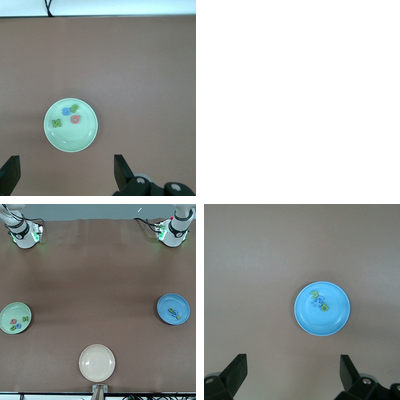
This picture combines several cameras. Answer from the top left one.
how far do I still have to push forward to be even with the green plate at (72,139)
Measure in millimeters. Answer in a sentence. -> The fingertips would draw even with the green plate at (72,139) after a forward move of 425 millimeters.
